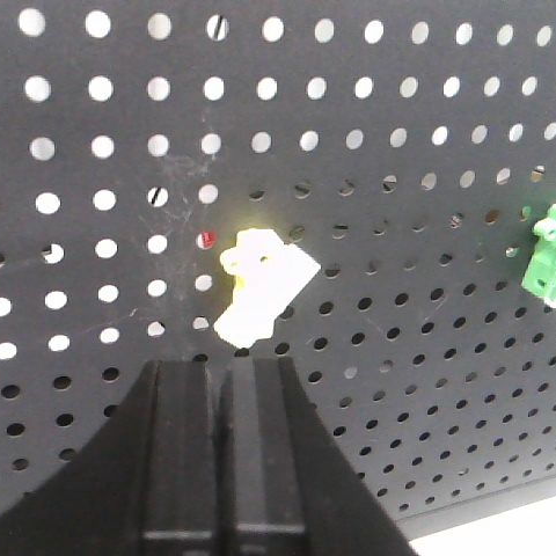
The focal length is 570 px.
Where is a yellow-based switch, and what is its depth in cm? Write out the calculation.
Position in the image: (272, 271)
Endpoints: (218, 334), (283, 244)
Apparent span = √((283 - 218)² + (334 - 244)²) = 111 px
Actual span ≈ 3.6 cm
Depth = focal length × actual span / apparent span = 570 × 3.6 / 111 = 18.5 cm
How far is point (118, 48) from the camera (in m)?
0.153
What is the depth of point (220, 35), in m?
0.159
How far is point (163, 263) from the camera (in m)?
0.184
